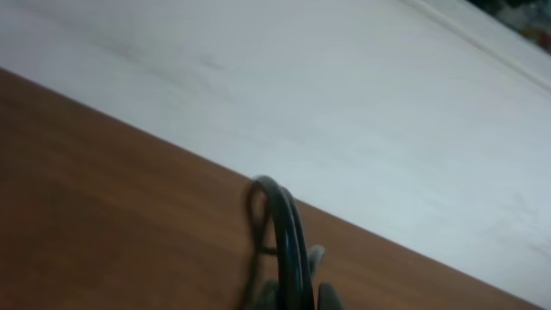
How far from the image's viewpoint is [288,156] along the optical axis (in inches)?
23.66

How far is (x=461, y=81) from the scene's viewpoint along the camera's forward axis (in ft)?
1.532

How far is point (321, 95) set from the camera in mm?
521

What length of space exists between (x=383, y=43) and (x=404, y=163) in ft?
0.661

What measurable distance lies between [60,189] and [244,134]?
0.856 feet

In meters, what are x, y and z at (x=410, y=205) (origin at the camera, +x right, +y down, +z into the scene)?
(0.238, 0.088, 0.617)

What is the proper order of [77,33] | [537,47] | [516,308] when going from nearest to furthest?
[537,47]
[77,33]
[516,308]

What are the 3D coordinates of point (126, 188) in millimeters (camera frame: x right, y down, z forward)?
(-210, 48, 533)

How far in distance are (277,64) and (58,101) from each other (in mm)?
354

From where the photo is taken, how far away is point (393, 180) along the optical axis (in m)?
0.591

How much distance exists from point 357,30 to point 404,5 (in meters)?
0.062

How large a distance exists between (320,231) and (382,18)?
0.355 meters

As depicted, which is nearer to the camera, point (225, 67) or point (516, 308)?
point (225, 67)

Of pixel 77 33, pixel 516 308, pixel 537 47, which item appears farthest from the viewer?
pixel 516 308

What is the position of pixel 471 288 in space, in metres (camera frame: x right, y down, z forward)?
(0.390, 0.265, 0.678)

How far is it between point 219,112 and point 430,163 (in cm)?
34.1

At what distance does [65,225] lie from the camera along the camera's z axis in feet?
1.521

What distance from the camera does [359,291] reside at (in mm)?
566

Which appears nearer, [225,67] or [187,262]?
[187,262]

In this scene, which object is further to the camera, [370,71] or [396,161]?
[396,161]

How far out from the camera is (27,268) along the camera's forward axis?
414mm

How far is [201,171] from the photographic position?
2.005ft

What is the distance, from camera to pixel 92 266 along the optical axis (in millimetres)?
440
